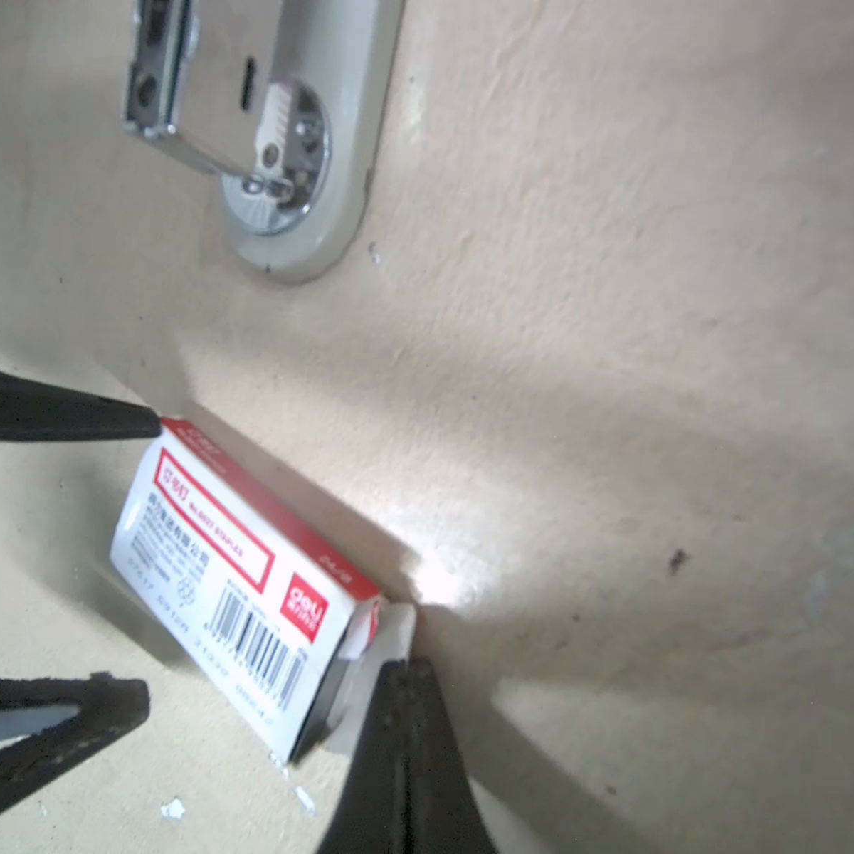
Edge to edge, the box at (257, 597) spans 39 mm.
The box at (257, 597) lies at roughly 100 mm from the camera.
The camera is separated from the red label at (305, 606) by 95 mm.
